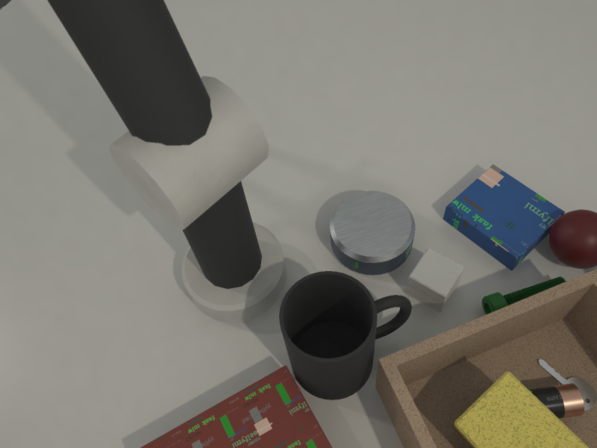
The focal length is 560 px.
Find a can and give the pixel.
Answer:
(372, 232)

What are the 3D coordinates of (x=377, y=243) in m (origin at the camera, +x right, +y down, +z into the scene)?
(0.077, 0.019, 0.540)

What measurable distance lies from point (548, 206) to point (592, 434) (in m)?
0.216

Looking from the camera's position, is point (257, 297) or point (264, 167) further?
point (264, 167)

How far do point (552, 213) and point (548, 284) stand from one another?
76 mm

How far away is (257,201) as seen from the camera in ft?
2.040

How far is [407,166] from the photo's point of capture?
63.2cm

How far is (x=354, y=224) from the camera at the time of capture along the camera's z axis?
55.4 centimetres

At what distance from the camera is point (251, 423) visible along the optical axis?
1.508ft

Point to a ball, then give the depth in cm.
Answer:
(575, 239), 50.9 cm

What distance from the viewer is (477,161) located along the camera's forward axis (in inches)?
24.69

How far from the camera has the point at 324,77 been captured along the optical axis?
28.34 inches

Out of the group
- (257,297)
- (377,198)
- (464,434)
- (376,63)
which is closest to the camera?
(464,434)

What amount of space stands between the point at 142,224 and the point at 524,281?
406 millimetres

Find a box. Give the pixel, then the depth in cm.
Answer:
(502, 216), 55.6 cm

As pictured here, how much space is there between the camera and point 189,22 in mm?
802

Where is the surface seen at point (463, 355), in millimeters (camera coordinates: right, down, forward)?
(144, 114, 485)

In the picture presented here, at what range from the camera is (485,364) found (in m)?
0.501

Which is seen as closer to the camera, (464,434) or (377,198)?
(464,434)

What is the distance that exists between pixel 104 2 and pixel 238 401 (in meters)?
0.324

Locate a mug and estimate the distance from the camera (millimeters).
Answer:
(334, 331), 528 millimeters
